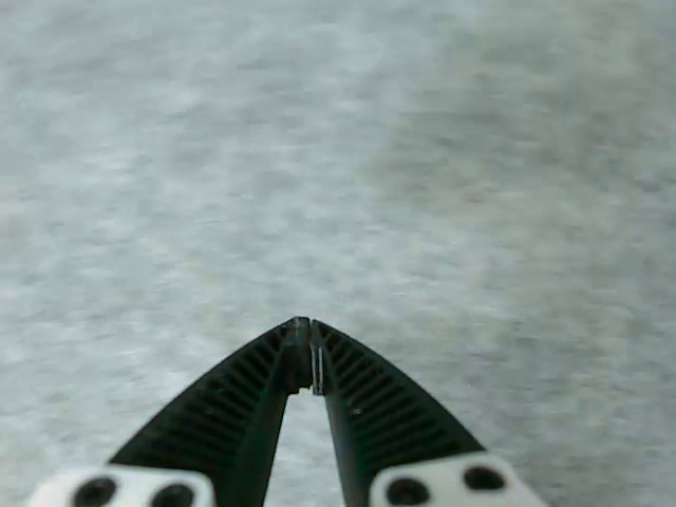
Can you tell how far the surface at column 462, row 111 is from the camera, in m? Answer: 0.168 meters
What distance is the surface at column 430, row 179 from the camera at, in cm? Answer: 17.6 centimeters
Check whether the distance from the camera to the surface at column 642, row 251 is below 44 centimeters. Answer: yes
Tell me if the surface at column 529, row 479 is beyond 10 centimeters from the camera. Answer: yes
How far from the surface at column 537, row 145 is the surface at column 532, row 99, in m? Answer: 0.016 meters
